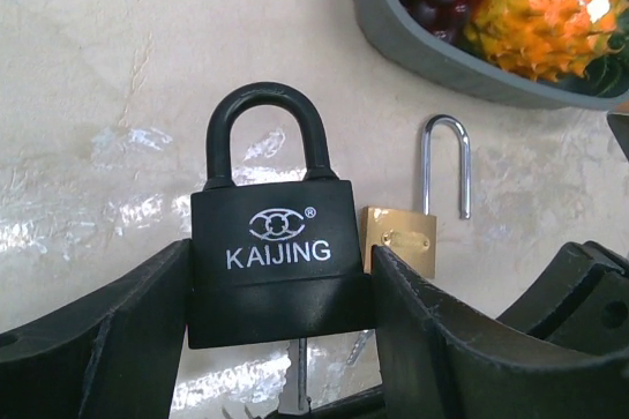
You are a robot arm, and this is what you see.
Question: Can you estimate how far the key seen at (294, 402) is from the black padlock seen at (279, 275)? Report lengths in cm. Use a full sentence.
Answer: The actual distance between the black padlock seen at (279, 275) and the key seen at (294, 402) is close to 4.9 cm.

